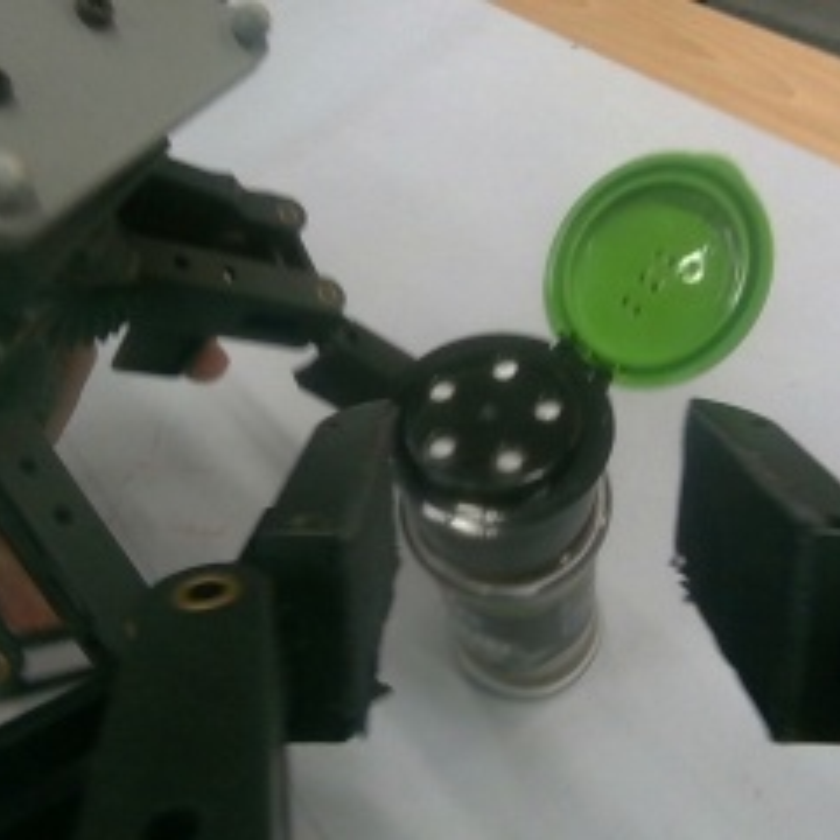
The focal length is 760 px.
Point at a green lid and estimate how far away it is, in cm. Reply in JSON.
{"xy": [659, 267], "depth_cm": 13.2}
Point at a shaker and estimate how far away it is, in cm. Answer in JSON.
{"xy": [512, 561], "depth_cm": 13.3}
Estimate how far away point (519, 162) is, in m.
0.33
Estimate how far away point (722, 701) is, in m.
0.20
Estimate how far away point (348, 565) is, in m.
0.07
